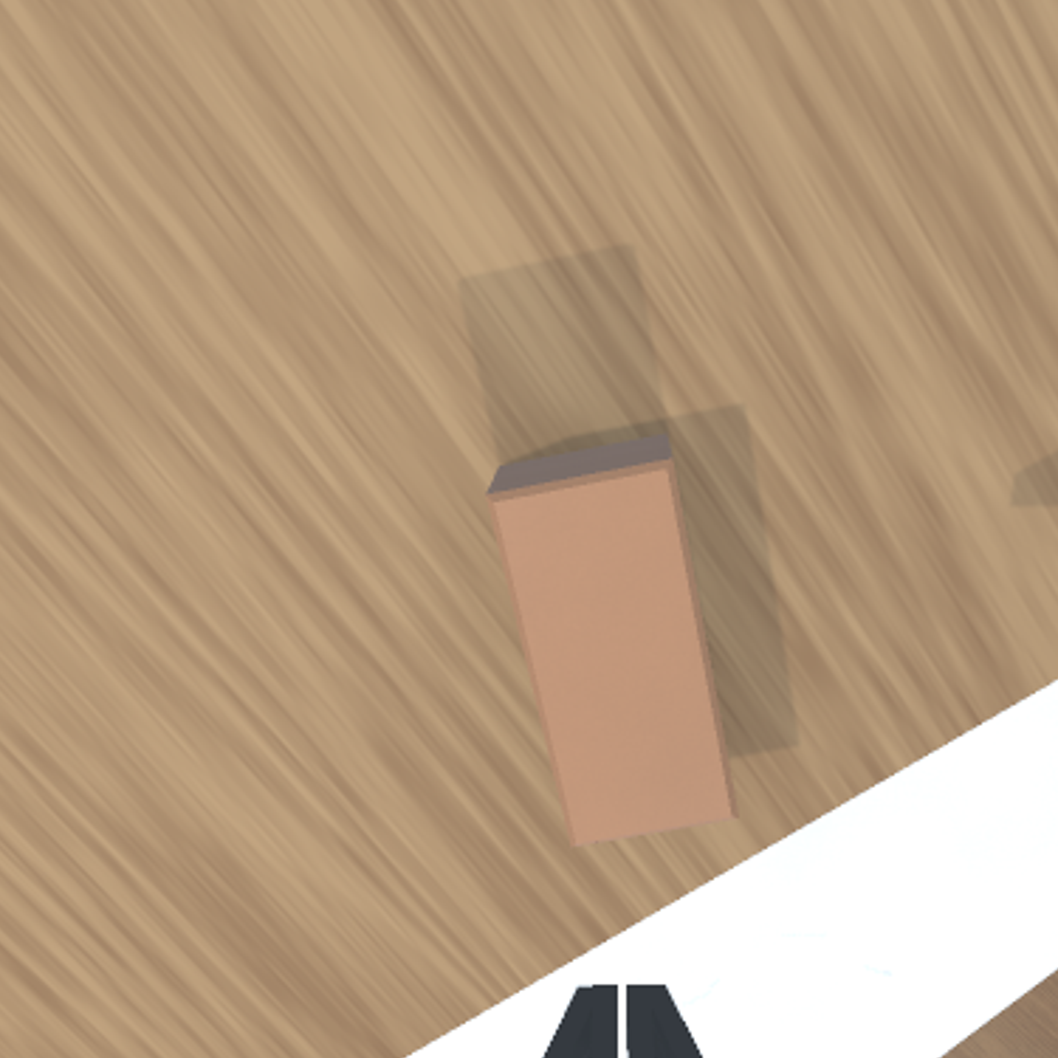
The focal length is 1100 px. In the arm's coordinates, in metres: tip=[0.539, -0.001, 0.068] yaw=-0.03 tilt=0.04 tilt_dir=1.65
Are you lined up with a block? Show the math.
Block: pixel (613, 639)
Spot straight below the gripper: (620, 656)
Gap right in the picture: about -0.001 m
Gap up in the picture: about 0.003 m
Picture right, in the arm's axes = (cos(yaw), sin(yaw)) = (cos(-0.03), sin(-0.03)) = (1.000, -0.030)
Picture up, in the arm's axes = (-sin(yaw), cos(yaw)) = (0.030, 1.000)
Move = gap right * picture right + gap up * picture up = -0.001 * (1.000, -0.030) + 0.003 * (0.030, 1.000) = (-0.001, 0.003) m
Target = tip + move = (0.539, -0.001) + (-0.001, 0.003) = (0.538, 0.002) m
Length of the move = sqrt((-0.001)^2 + 0.003^2) = 0.003 m
Lined up (within 0.02 m)? 0.003 < 0.02, so yes
